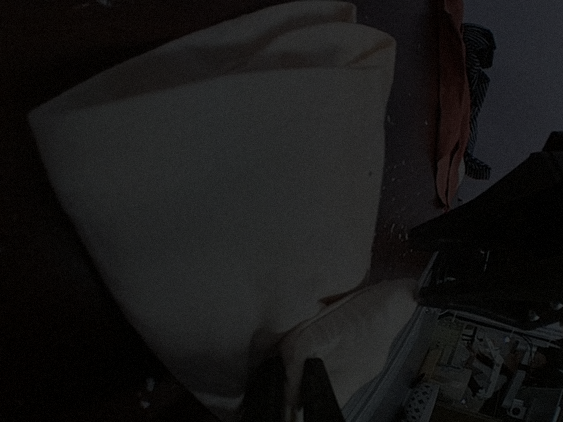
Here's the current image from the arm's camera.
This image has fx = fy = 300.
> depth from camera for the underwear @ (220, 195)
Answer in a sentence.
It's 7 cm away.
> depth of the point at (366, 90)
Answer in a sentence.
I'd say 10 cm.
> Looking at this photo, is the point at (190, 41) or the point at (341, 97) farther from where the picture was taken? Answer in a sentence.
That would be the point at (341, 97).
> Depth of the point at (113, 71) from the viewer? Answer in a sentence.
That's 4 cm.
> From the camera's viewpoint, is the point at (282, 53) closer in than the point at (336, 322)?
yes
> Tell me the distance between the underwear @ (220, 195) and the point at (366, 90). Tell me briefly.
~7 cm
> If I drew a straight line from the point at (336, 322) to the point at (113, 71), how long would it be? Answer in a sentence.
I get 10 cm.
